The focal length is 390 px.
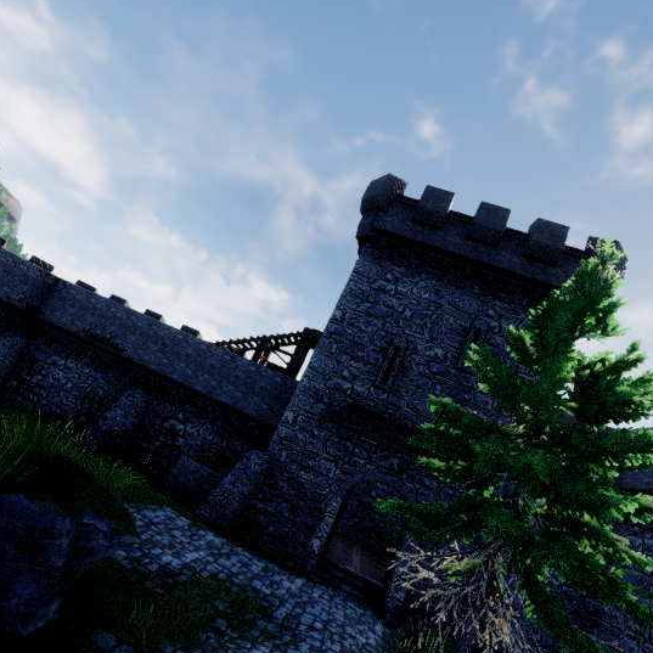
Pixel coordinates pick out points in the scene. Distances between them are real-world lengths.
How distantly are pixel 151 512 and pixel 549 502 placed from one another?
10846mm

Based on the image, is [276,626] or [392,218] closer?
[276,626]

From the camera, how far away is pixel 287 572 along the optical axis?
12467 millimetres

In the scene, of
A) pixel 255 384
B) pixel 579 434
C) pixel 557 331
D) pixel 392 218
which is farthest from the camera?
pixel 255 384

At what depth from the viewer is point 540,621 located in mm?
5970

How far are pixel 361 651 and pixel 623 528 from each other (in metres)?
12.4

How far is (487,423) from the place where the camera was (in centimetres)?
769

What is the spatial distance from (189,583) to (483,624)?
1025cm

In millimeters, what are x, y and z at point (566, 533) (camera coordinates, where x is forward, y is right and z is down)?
(6710, 4255, 3678)

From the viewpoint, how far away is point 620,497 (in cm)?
534

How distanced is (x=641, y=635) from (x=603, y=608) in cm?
216

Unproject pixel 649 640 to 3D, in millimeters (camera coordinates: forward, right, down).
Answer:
(11745, 10215, 9913)

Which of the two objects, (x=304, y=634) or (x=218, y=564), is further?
(x=218, y=564)

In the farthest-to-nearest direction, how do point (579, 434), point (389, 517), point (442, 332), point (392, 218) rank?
1. point (389, 517)
2. point (392, 218)
3. point (442, 332)
4. point (579, 434)

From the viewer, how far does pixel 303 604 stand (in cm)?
1039

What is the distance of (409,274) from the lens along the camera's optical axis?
1788 cm

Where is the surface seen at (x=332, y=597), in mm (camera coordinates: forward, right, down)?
(12192, 204, 8829)

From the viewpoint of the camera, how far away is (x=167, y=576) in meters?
8.68

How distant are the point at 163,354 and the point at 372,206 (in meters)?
13.2

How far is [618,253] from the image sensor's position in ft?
29.2

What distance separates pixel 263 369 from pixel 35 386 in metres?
12.9

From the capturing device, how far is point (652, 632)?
463 inches

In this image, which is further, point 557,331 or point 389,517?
point 389,517
